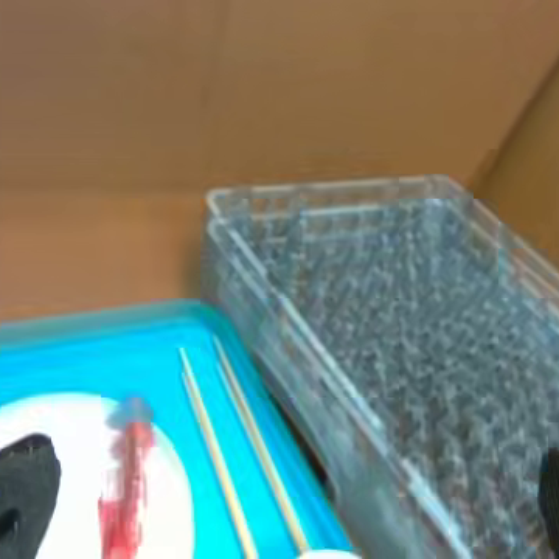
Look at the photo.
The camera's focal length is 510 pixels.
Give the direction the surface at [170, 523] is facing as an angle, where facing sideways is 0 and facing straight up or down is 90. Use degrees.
62 deg.
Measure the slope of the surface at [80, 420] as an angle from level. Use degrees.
32 deg.
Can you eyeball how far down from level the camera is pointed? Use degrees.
39 deg.
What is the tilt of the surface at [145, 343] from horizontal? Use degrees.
2 deg.
